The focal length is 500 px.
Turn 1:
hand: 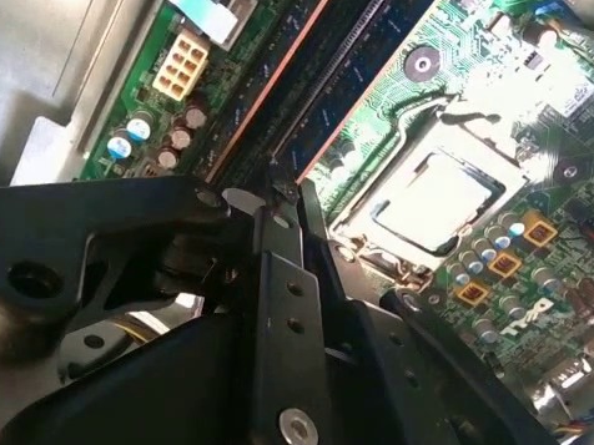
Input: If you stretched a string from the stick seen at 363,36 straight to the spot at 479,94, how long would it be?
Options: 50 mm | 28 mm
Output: 50 mm
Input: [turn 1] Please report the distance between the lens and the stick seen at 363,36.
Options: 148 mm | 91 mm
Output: 148 mm
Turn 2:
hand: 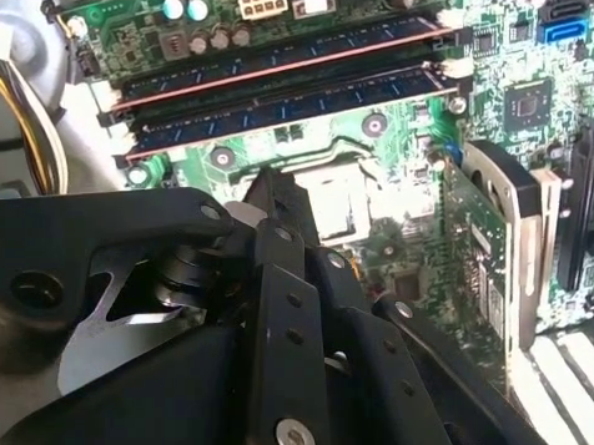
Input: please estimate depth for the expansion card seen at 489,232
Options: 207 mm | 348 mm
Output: 207 mm
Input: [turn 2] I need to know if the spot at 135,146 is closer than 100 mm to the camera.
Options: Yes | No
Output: No
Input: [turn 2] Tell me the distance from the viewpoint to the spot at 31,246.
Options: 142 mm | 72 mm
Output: 72 mm
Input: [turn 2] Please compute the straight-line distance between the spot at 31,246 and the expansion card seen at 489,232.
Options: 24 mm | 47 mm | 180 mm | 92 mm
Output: 180 mm
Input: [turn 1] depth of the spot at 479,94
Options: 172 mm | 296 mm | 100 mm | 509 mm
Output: 172 mm
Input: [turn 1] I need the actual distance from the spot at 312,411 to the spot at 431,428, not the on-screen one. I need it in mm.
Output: 19 mm.
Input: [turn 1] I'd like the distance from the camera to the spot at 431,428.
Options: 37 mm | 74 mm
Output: 74 mm
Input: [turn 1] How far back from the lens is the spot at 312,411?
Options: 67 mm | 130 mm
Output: 67 mm
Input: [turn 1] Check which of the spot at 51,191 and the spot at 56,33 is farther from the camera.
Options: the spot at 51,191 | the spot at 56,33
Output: the spot at 56,33
